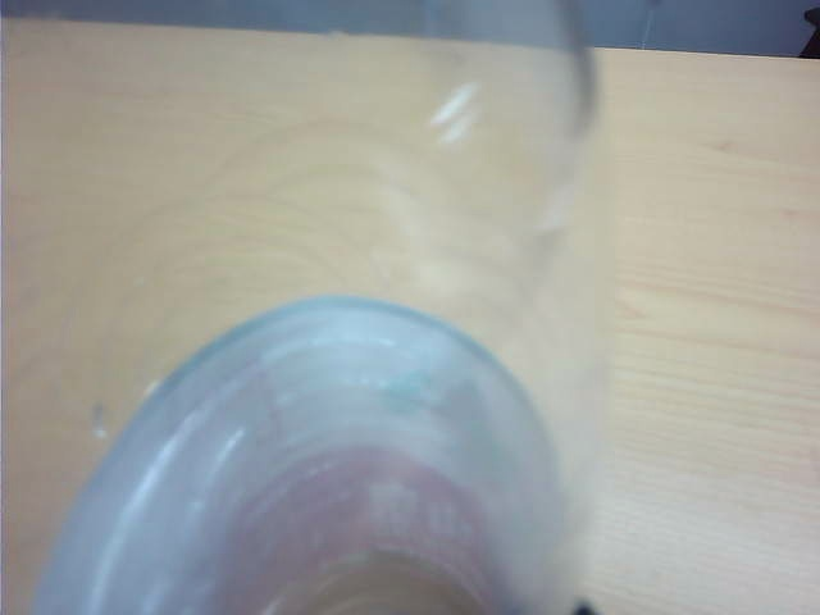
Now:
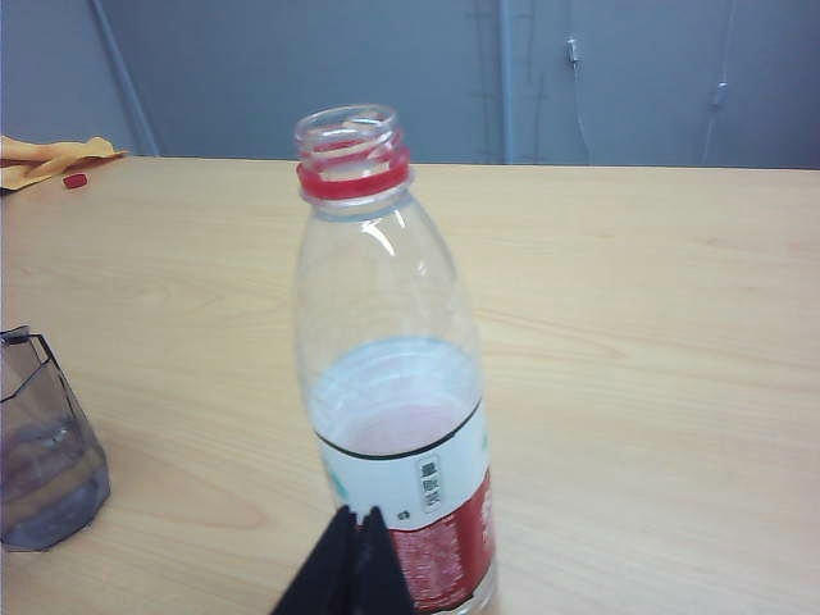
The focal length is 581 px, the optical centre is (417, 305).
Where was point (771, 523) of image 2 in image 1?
out of view
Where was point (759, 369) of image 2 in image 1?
out of view
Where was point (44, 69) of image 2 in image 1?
out of view
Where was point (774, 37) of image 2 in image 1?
out of view
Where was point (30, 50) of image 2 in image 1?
out of view
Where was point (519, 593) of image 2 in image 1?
out of view
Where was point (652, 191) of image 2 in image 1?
[634, 80]
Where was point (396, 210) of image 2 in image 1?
moved
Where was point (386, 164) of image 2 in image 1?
moved
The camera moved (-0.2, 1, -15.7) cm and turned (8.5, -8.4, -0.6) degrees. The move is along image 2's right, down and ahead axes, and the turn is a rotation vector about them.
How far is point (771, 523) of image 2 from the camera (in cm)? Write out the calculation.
In image 1: out of view, so can't triangulate
Depth ~ 29.0 cm
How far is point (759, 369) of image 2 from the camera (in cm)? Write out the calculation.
In image 1: out of view, so can't triangulate
Depth ~ 38.5 cm
